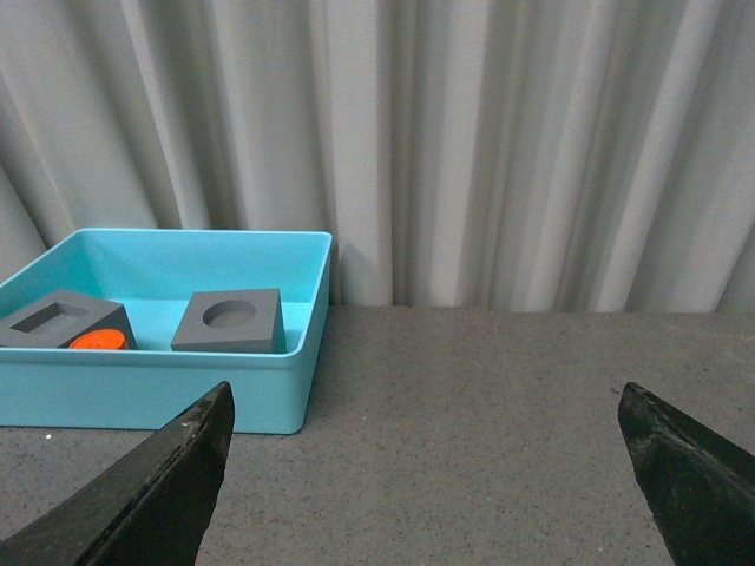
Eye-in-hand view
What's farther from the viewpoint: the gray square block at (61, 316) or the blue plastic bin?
blue plastic bin

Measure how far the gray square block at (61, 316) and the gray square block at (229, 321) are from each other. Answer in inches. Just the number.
6.9

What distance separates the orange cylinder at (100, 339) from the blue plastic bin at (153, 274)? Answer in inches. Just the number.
7.9

